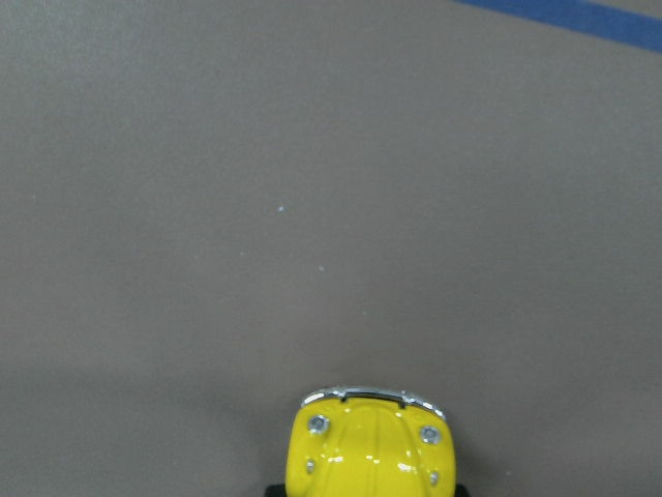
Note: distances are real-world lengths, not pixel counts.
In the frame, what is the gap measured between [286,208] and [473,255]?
6.2cm

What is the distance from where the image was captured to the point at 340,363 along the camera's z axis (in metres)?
0.156

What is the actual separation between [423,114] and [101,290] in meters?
0.116

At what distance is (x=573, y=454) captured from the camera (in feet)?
0.523

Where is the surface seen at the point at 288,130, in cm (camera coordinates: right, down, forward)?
(-1.3, -3.7, 15.0)

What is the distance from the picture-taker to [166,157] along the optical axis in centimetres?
15.0

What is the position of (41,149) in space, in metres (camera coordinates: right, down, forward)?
(-0.090, -0.031, 0.149)

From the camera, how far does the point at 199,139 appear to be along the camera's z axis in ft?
0.492

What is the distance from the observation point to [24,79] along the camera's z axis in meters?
0.148

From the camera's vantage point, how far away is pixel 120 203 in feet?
0.495

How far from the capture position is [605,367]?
0.157 m

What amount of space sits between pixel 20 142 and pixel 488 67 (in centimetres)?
14.8

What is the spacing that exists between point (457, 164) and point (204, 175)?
80mm

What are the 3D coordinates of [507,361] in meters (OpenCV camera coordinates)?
(0.058, 0.036, 0.157)

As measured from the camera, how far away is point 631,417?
0.521ft

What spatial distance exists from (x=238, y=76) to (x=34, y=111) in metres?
0.064

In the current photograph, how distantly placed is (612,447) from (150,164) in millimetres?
177

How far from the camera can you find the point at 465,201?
0.153 metres
